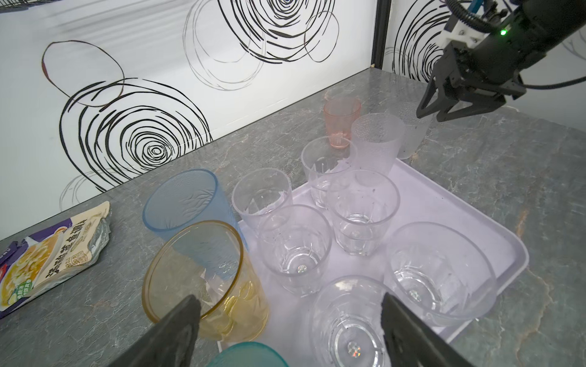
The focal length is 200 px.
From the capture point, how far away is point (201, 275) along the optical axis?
218 millimetres

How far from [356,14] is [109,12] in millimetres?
614

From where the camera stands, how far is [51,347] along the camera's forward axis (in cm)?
28.6

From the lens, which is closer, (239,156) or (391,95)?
(239,156)

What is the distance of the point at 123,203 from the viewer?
46.0 centimetres

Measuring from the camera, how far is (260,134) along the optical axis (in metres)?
0.549

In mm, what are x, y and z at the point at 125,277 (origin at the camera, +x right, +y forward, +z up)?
(-273, 338, -142)

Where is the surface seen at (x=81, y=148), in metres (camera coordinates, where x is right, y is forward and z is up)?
(-0.490, 0.479, 0.081)

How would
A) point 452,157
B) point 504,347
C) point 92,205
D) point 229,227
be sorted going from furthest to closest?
point 92,205 > point 452,157 > point 504,347 > point 229,227

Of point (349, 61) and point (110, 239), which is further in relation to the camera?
point (349, 61)

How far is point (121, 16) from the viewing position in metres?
0.401

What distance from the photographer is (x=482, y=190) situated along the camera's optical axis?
32.9cm

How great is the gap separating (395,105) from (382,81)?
5.58 inches

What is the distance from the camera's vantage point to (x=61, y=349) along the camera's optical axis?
0.927 ft

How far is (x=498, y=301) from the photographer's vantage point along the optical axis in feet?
0.769

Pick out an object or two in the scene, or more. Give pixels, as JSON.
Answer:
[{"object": "clear glass", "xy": [345, 324]}]

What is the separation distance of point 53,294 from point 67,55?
1.340 ft

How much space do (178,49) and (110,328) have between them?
0.512 m
